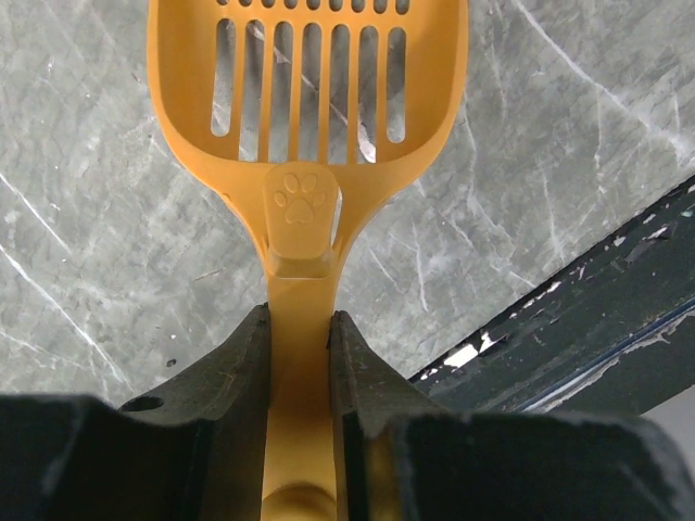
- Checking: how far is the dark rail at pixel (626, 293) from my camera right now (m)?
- It's roughly 0.254 metres from the lens.
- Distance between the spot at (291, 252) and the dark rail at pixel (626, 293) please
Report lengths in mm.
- 212 millimetres
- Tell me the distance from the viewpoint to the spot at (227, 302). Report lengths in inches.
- About 9.7 inches from the camera.
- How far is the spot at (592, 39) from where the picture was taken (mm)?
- Maybe 194 millimetres.
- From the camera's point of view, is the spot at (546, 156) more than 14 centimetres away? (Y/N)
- Y
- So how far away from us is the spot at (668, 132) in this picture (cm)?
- Somewhere near 21.4 centimetres.
